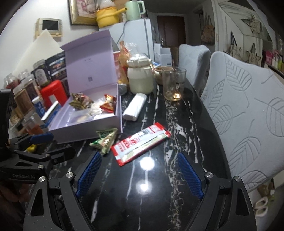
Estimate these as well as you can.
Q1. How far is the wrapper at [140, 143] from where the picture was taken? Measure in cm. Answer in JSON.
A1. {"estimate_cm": 24.2}

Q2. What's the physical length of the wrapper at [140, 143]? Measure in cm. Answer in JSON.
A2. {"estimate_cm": 13.6}

